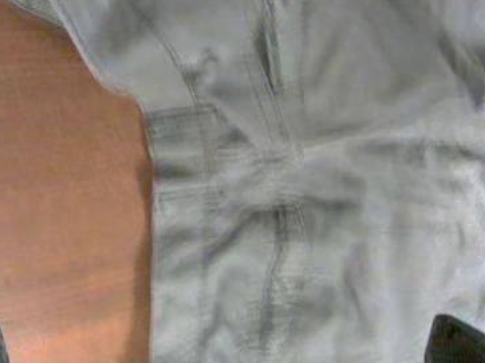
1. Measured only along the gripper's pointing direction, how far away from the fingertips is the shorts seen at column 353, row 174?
That'd be 0.250 m.
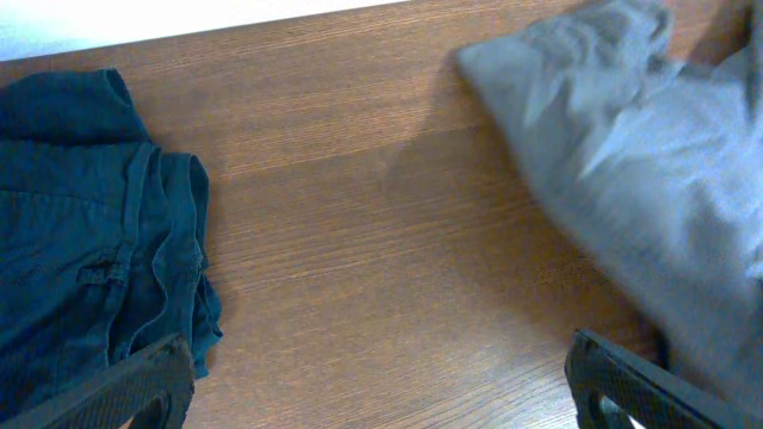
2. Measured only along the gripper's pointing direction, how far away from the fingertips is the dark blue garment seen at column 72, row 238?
That'd be 0.181 m.
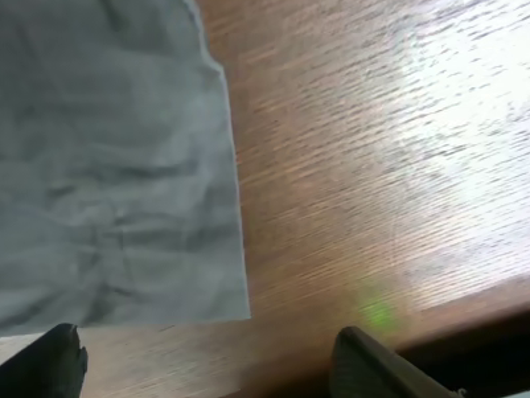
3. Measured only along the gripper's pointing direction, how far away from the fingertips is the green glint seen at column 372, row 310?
That'd be 0.087 m.
